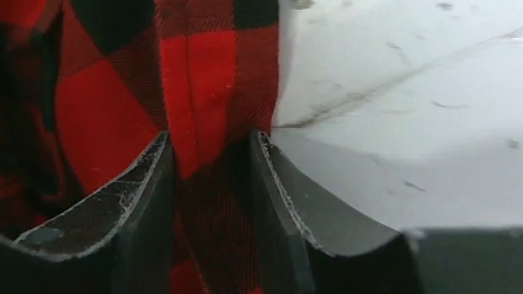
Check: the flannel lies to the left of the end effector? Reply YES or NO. YES
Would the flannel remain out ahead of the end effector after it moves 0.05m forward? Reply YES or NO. NO
